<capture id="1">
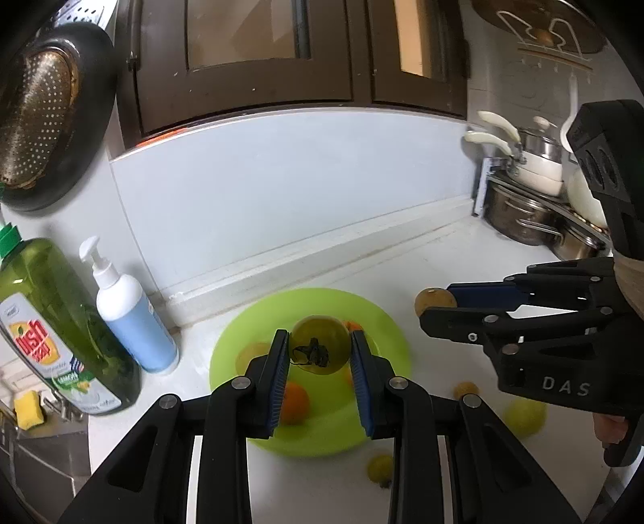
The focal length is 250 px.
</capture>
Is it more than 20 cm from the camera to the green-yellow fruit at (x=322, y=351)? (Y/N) N
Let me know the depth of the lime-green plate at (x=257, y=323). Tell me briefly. That's 30.3 cm.
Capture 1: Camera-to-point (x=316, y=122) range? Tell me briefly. Approximately 28.1 cm.
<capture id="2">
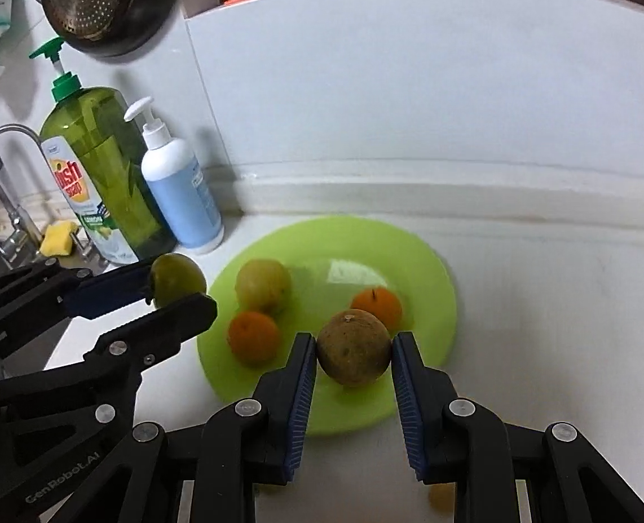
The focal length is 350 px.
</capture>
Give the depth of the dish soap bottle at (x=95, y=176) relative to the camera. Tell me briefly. Its depth is about 29.6 cm.
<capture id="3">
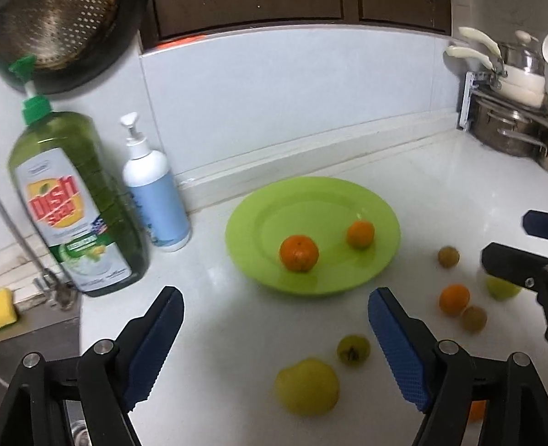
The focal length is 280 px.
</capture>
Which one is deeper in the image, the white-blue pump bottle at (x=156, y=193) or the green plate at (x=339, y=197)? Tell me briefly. My answer is the green plate.
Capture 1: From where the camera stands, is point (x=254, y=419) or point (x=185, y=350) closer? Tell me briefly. Point (x=254, y=419) is closer to the camera.
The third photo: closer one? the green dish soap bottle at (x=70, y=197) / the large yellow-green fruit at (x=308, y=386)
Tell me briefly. The large yellow-green fruit is nearer.
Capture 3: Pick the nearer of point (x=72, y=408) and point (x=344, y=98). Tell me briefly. The nearer one is point (x=72, y=408).
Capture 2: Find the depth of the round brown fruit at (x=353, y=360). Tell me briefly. I'd estimate 11.3 cm.
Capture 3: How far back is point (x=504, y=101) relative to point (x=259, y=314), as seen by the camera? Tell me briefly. It's 17.2 cm deeper.
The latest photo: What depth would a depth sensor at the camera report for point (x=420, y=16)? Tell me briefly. The depth is 47.2 cm.
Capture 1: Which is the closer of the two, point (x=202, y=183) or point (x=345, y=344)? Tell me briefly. Going with point (x=345, y=344).
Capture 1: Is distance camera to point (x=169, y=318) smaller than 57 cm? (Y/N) Y
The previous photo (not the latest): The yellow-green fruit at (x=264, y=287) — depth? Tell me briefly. 27.9 cm from the camera.
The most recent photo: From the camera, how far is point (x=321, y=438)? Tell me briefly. 17.6 cm from the camera.
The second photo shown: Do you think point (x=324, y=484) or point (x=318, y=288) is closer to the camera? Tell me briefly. point (x=324, y=484)
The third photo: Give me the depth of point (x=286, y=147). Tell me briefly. About 45.6 cm.
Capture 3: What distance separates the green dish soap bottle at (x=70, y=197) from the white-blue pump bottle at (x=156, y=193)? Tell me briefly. roughly 10.4 cm
